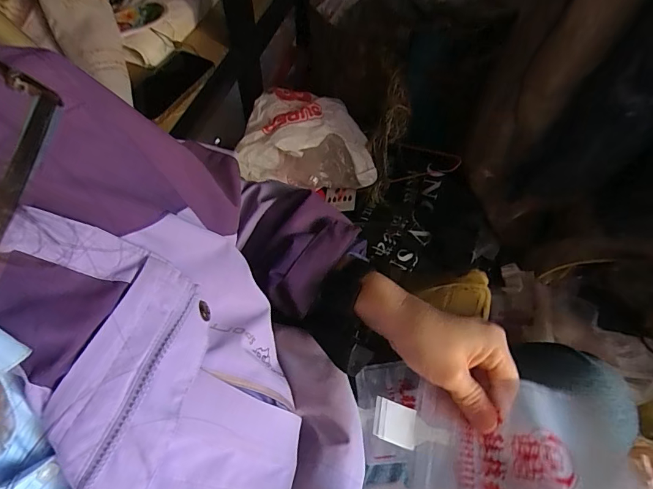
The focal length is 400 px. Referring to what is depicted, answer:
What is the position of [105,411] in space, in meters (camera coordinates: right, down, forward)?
(-0.113, 0.086, 0.207)

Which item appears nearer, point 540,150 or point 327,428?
point 327,428

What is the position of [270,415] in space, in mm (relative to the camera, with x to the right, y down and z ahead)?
(-38, 118, 278)

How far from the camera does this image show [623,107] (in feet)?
1.799

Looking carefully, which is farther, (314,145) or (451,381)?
(314,145)

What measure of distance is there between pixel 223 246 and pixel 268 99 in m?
0.522

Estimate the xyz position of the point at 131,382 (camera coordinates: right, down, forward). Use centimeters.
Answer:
(-10.5, 7.4, 21.6)

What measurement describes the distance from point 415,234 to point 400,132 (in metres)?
0.203

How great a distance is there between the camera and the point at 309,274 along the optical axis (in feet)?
1.184

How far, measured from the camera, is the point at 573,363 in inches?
16.43

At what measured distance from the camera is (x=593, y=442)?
30.3 cm

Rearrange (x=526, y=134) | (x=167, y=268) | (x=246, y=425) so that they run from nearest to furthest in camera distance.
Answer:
(x=167, y=268), (x=246, y=425), (x=526, y=134)

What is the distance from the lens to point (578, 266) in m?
0.816

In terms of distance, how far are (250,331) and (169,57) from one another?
0.595 m

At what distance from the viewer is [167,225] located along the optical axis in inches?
9.59

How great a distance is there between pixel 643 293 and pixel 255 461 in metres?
0.830

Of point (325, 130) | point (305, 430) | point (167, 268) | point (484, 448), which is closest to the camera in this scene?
point (167, 268)

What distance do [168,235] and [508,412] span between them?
278mm

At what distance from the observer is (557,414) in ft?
1.004

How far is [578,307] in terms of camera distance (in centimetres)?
75.1

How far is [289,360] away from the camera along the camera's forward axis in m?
0.390

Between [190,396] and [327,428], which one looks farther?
[327,428]

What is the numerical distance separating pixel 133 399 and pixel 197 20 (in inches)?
27.61
